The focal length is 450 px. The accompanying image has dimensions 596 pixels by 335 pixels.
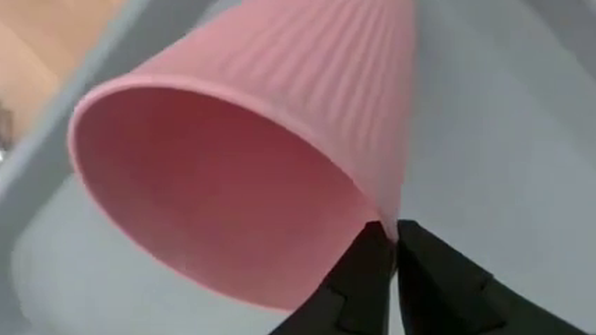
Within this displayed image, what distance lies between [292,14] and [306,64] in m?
0.023

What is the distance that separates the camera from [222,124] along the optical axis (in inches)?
5.82

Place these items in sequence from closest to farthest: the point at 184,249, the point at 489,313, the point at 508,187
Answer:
the point at 489,313, the point at 184,249, the point at 508,187

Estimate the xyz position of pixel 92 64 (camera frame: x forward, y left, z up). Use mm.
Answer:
(201, 85, 43)

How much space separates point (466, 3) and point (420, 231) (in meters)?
0.110

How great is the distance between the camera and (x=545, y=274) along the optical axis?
183mm

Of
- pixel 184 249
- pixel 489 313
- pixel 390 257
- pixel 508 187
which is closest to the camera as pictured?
pixel 489 313

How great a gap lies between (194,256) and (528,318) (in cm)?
10.2

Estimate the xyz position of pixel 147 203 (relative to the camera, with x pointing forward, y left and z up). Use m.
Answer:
(0.134, 0.042, -0.010)

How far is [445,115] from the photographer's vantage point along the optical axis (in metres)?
0.179

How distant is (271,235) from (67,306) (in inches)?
7.39

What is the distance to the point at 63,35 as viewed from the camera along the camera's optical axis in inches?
8.97

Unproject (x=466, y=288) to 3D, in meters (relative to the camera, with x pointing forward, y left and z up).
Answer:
(0.068, -0.027, -0.019)

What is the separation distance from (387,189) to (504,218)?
0.364 feet

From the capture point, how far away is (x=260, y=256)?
0.475ft

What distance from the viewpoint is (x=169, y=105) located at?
0.427 feet

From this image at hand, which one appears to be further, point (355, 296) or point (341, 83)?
point (341, 83)

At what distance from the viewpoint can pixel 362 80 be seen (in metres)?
0.109

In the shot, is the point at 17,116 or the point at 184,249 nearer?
the point at 184,249

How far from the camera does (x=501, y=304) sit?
0.205 ft

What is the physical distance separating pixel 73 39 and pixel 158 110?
0.127m

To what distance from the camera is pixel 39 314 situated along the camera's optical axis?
0.286 metres

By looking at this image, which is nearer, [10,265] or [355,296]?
[355,296]
